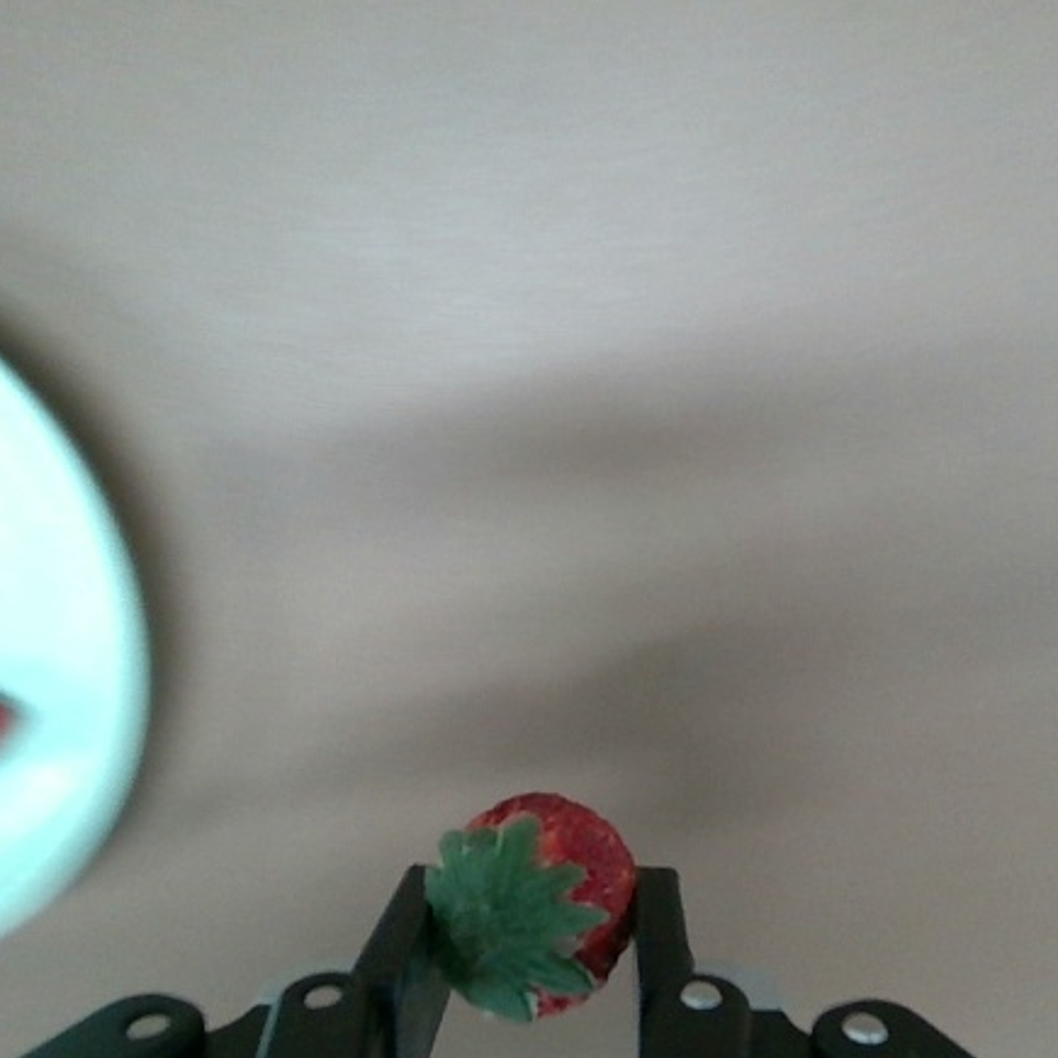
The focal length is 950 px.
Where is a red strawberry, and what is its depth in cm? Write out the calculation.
Pixel: (531, 888)
Endpoints: (439, 962), (625, 851)
Size in pixels = √((625 − 439)² + (962 − 851)²) = 217 px
Actual size ≈ 3.2 cm
Depth = focal length × actual size / size in pixels = 950 × 3.2 / 217 = 14.0 cm
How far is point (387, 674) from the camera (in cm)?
26.4
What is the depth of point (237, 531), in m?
0.25
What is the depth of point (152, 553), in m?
0.26
